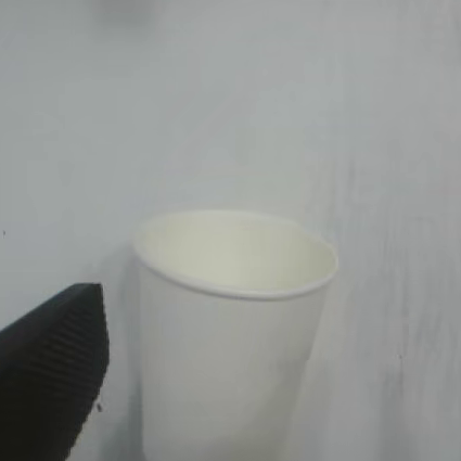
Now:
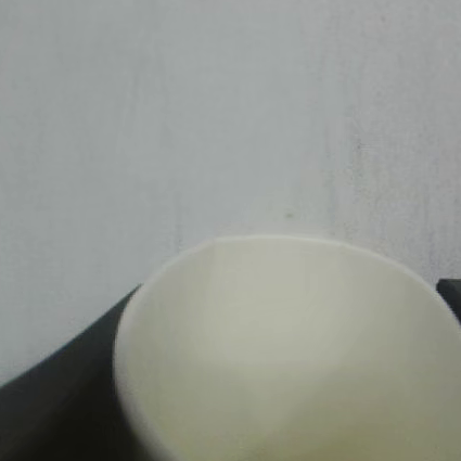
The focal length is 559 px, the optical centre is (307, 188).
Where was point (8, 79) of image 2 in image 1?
[149, 108]
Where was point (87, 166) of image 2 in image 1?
[185, 165]
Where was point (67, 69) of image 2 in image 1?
[185, 108]
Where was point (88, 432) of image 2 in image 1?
on the gripper
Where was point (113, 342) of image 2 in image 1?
on the gripper
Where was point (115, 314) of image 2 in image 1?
on the gripper
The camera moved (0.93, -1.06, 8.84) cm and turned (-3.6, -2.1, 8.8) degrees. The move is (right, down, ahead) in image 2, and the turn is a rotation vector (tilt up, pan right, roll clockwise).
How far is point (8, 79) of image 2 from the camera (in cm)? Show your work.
Same point in image 1: (149, 108)
Lens distortion: small
Corrected for the turn = (149, 108) rotated by (3.6, 2.1, -8.8) degrees = (156, 97)
Disparity in x = 156 - 8 = 148 px
Pixels from centre = 156 - 307 = -151 px
Depth = (focal length × move right - pixels from centre × move ahead) / disparity = (559 × 0.93 - (-151) × 8.84) / 148 = (519.87 - (-1334.84)) / 148 = 1854.71 / 148 = 12.5 cm
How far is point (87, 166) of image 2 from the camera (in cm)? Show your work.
Same point in image 1: (185, 165)
Lens distortion: small
Corrected for the turn = (185, 165) rotated by (3.6, 2.1, -8.8) degrees = (201, 147)
Disparity in x = 201 - 87 = 114 px
Pixels from centre = 201 - 307 = -106 px
Depth = (focal length × move right - pixels from centre × move ahead) / disparity = (559 × 0.93 - (-106) × 8.84) / 114 = (519.87 - (-937.04)) / 114 = 1456.91 / 114 = 12.8 cm
